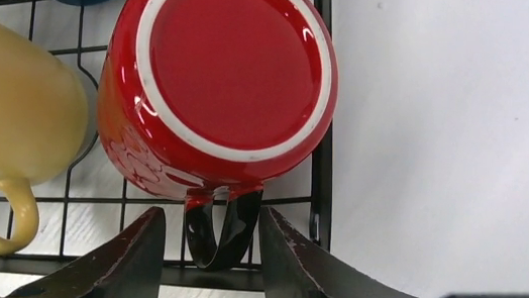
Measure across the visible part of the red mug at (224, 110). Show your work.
True span: about 7.6 cm
Endpoints: (112, 35), (300, 161)
Apparent span = sqrt((300 - 112)^2 + (161 - 35)^2) = 226 px
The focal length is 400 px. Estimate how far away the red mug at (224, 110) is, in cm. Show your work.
Depth = focal length * true span / apparent span = 400 * 7.6 / 226 = 13.5 cm
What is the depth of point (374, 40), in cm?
22.4
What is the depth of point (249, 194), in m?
0.141
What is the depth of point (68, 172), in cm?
23.2
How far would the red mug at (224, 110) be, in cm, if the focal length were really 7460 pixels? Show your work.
Depth = focal length * true span / apparent span = 7460 * 7.6 / 226 = 250.9 cm
